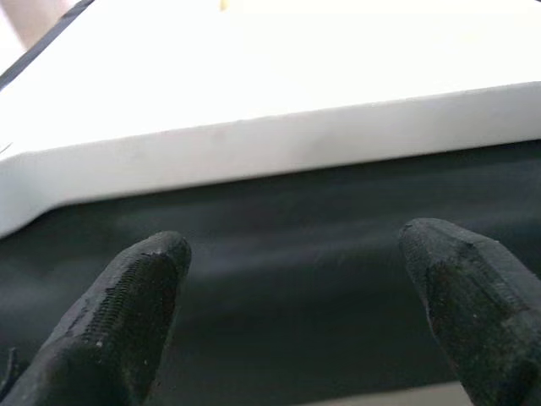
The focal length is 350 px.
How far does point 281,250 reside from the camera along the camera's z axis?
6.45 inches

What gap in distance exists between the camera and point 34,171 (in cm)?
15.9

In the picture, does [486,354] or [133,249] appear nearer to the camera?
[486,354]

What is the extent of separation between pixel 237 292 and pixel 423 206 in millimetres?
102

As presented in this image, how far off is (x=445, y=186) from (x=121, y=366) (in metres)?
0.176

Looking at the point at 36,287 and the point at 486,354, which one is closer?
the point at 486,354

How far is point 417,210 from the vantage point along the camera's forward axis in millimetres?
173

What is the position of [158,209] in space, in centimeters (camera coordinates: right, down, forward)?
(-6.0, 0.4, 17.8)

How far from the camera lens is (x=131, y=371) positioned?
0.064m

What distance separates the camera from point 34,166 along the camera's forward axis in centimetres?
15.7

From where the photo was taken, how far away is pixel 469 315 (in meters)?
0.069

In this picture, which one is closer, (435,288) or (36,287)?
(435,288)

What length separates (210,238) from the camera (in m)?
0.168

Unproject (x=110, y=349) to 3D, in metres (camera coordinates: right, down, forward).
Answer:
(-0.029, 0.026, 0.060)

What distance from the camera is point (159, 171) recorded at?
0.174 metres

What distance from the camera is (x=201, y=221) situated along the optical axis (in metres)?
0.174

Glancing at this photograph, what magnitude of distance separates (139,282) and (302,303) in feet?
0.300

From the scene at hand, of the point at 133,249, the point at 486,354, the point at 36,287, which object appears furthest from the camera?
the point at 36,287

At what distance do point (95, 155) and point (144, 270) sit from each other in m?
0.107

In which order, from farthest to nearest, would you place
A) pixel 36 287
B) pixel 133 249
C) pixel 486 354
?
pixel 36 287 > pixel 133 249 > pixel 486 354

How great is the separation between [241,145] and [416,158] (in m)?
0.102

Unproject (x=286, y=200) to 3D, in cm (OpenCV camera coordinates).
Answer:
(0.7, -0.1, 18.1)

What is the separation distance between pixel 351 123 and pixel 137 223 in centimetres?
11.8
